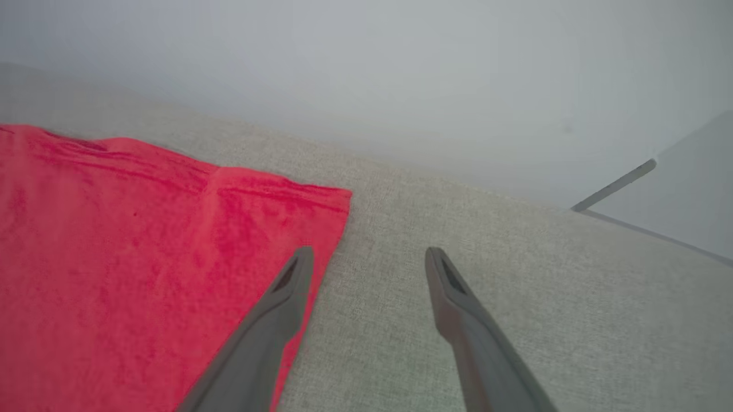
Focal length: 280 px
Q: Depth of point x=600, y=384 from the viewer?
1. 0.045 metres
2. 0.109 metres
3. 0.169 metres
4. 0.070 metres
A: 3. 0.169 metres
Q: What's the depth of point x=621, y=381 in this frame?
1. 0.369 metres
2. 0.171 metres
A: 2. 0.171 metres
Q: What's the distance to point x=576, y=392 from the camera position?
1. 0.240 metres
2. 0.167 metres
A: 2. 0.167 metres
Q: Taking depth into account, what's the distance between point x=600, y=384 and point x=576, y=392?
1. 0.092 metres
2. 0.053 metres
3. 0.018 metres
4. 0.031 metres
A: 3. 0.018 metres
